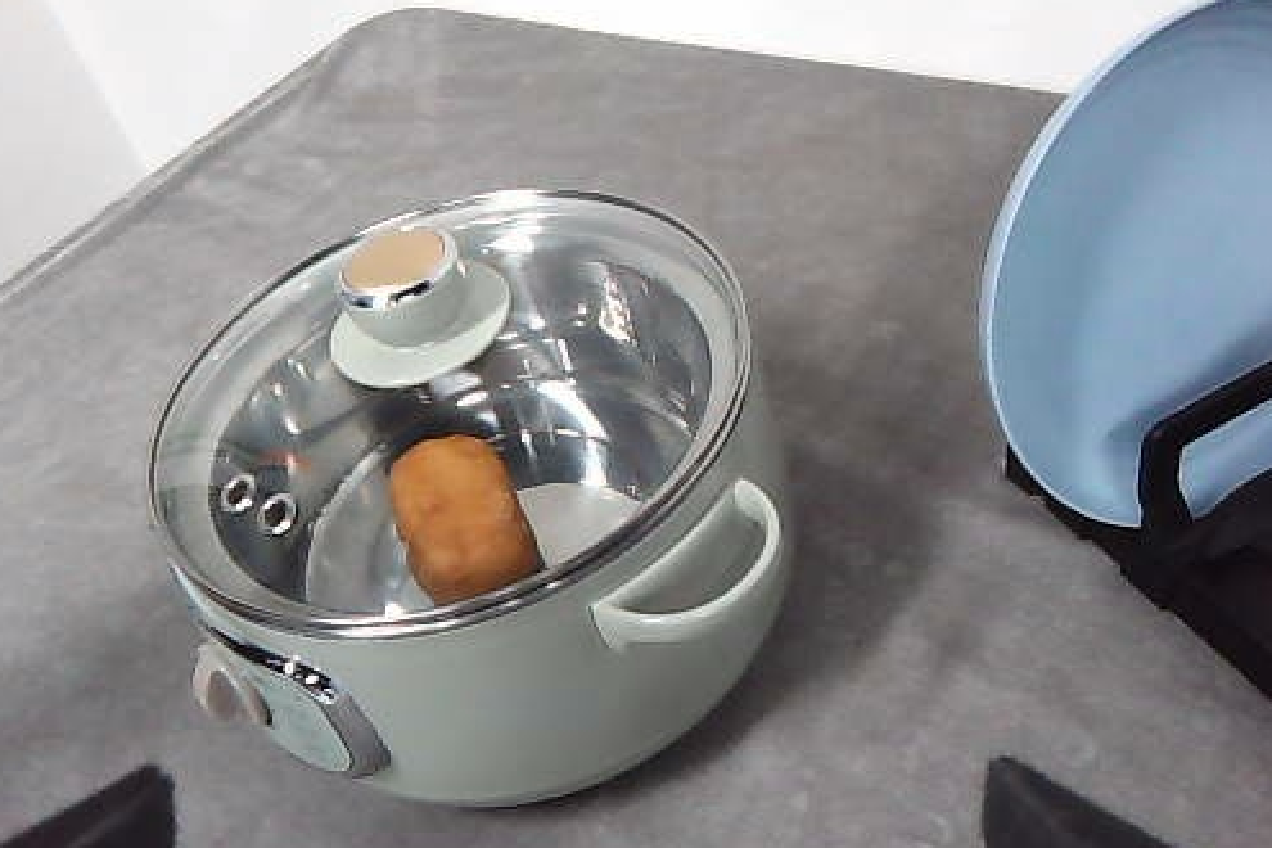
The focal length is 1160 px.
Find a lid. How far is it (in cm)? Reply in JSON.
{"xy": [605, 376], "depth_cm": 53.0}
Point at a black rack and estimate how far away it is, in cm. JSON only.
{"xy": [1263, 574], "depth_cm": 45.7}
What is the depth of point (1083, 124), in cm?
40.7
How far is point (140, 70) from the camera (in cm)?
146.4
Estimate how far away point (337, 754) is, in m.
0.42
